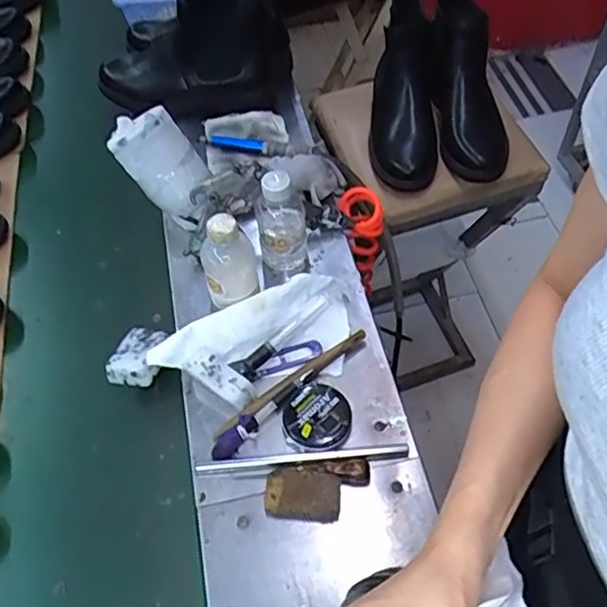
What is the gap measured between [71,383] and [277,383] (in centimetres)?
26.2

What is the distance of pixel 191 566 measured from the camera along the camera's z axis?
598 millimetres

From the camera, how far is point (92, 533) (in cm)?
62.5

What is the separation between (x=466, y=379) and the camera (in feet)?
5.047

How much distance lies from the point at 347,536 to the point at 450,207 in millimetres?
522

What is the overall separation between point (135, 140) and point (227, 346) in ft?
0.870

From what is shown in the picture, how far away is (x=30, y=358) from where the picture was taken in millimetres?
771

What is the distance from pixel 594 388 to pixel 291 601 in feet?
1.312

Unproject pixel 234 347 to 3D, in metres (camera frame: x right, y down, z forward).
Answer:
(-0.078, 0.050, 0.685)

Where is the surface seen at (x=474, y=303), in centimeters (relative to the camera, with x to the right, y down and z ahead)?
(47.6, 0.1, 169.3)

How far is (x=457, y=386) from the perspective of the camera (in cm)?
152.0

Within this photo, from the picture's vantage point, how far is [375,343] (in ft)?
2.275

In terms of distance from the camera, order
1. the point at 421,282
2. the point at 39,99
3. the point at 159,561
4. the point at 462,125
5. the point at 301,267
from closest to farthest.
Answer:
1. the point at 159,561
2. the point at 301,267
3. the point at 462,125
4. the point at 39,99
5. the point at 421,282

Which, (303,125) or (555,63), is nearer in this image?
(303,125)

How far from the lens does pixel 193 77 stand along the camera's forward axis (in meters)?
0.894

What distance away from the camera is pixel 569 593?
0.345 meters

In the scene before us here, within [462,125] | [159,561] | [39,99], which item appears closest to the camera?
[159,561]

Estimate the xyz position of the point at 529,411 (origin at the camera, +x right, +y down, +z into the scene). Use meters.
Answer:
(0.145, 0.069, 0.389)

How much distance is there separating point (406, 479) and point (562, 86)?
219.1 centimetres

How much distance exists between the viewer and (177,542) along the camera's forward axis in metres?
0.617

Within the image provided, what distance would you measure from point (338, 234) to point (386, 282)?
0.768 meters

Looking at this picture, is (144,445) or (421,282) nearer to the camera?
(144,445)

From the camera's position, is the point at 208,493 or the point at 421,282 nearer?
the point at 208,493
